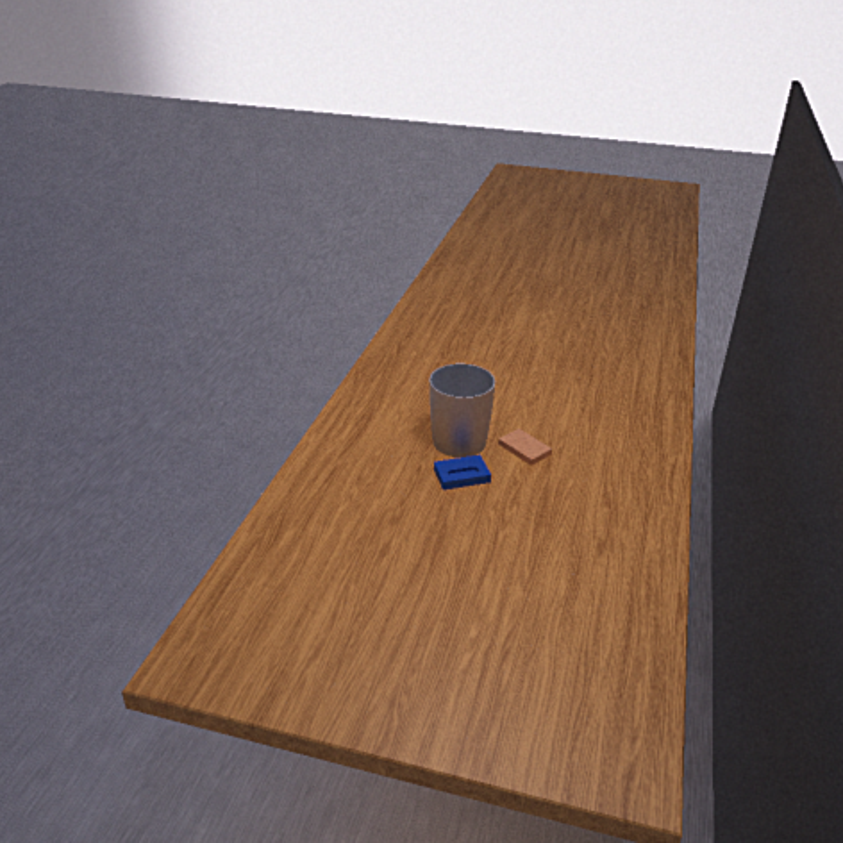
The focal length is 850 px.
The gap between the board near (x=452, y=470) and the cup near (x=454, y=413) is 0.6 inches.
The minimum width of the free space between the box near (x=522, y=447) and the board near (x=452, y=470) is 2.0 inches.
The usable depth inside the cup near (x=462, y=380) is 3.9 inches.
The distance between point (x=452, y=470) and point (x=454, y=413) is 3.1 inches.
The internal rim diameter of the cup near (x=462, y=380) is 3.6 inches.
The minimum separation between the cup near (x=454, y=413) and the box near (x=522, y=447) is 0.7 inches.
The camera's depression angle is 34°.
